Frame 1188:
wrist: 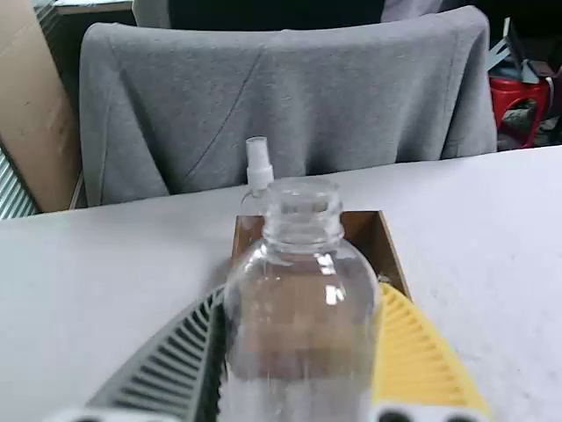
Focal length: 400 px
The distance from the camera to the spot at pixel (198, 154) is 48.2 cm.
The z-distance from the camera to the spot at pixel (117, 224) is 47.2 cm.
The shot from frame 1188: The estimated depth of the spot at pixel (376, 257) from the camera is 39.6 cm.
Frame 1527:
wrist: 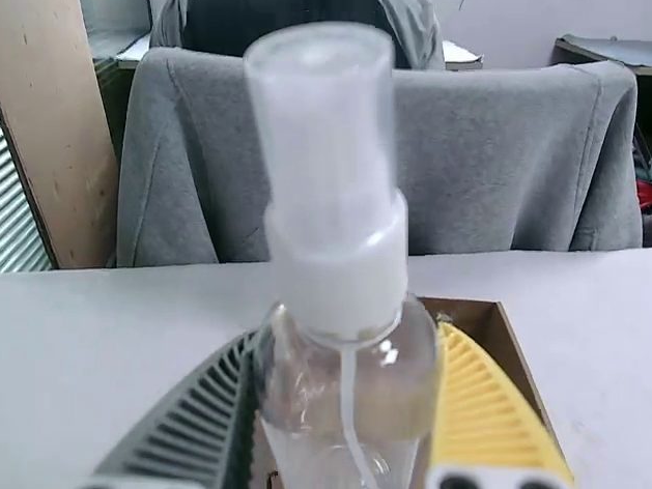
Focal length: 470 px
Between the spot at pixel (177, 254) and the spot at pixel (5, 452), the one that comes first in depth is the spot at pixel (5, 452).
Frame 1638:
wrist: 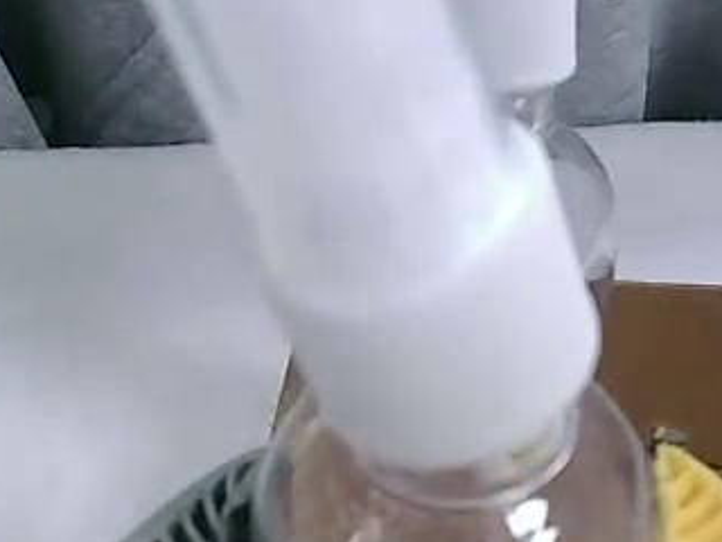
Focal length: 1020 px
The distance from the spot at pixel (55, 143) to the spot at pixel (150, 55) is 5.0 cm.
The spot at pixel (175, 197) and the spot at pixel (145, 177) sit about 1.4 cm from each other.
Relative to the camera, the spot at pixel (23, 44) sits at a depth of 29.5 cm.
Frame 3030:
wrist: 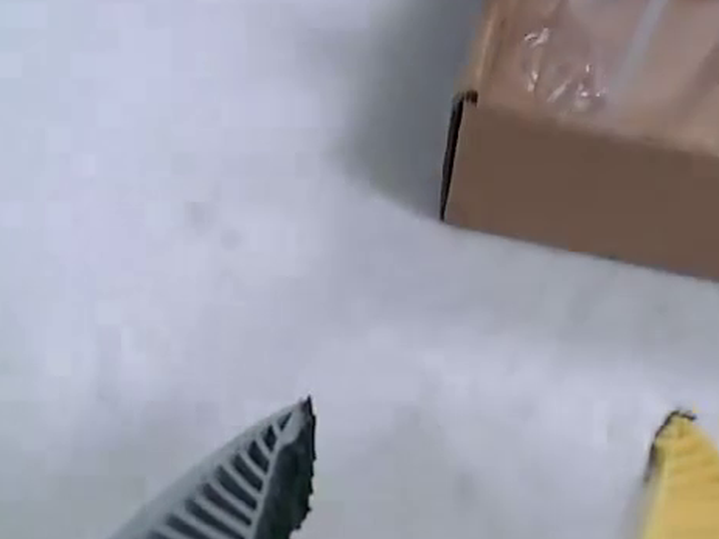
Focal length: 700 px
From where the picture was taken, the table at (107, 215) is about 21.8 cm away.
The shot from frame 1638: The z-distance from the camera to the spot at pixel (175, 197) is 29.7 cm.
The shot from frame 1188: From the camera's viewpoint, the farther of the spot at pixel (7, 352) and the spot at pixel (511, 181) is the spot at pixel (511, 181).
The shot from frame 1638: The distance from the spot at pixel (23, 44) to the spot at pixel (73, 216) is 5.1 cm.
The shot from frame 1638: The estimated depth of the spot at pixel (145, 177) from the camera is 30.5 cm.
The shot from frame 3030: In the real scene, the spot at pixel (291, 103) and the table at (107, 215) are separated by 7.2 cm, point to point.
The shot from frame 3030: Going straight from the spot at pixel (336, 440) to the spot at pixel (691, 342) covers 10.7 cm.
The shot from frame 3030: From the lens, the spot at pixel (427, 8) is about 26.8 cm away.
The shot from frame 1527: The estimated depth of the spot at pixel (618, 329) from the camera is 39.9 cm.
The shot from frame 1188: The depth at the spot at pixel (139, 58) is 41.2 cm.
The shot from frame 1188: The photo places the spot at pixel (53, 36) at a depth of 110.9 cm.
